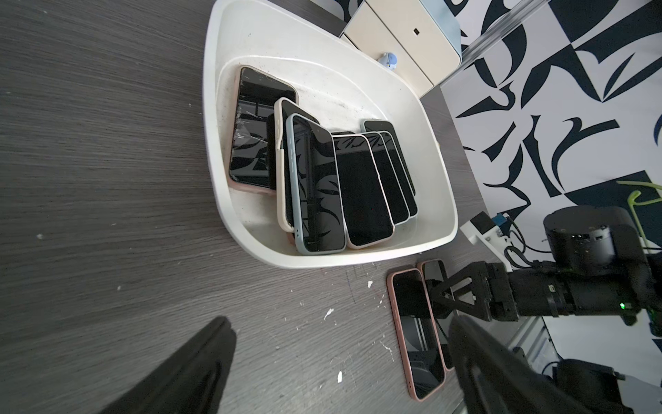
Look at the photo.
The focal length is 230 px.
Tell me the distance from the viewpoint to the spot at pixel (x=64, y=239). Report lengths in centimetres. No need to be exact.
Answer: ~16 centimetres
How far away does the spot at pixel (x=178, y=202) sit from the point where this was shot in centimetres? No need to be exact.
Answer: ~21 centimetres
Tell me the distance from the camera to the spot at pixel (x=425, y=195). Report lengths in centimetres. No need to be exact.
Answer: ~39 centimetres
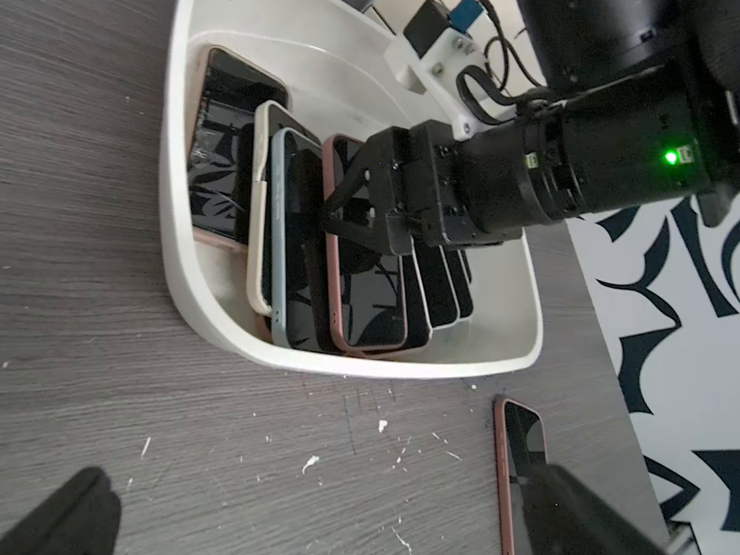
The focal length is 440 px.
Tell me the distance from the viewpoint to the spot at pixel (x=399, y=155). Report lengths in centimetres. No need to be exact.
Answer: ~25 centimetres
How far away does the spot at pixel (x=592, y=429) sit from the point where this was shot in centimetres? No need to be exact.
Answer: ~61 centimetres
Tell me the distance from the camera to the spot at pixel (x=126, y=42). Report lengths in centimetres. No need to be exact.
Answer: ~29 centimetres
